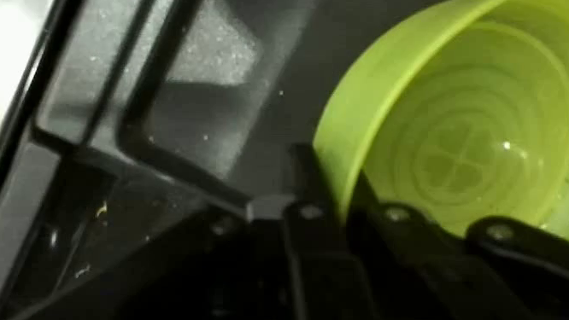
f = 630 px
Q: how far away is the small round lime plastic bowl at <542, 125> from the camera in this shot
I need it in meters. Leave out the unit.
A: 0.205
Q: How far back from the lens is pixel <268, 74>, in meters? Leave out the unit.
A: 0.204
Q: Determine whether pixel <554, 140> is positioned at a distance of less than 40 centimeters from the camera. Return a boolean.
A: True
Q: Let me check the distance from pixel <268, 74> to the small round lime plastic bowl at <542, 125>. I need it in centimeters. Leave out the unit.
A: 8.6
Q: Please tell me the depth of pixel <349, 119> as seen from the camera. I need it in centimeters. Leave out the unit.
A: 15.6
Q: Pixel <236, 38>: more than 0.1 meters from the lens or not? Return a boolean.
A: True
